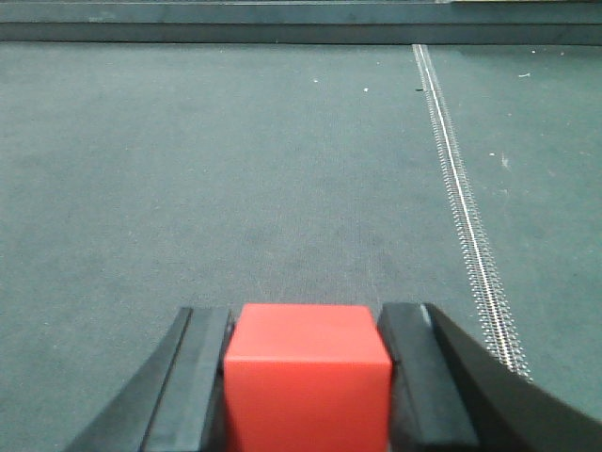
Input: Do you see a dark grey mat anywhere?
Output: yes
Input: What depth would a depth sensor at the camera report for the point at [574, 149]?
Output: 619 mm
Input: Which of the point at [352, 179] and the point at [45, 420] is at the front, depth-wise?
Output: the point at [45, 420]
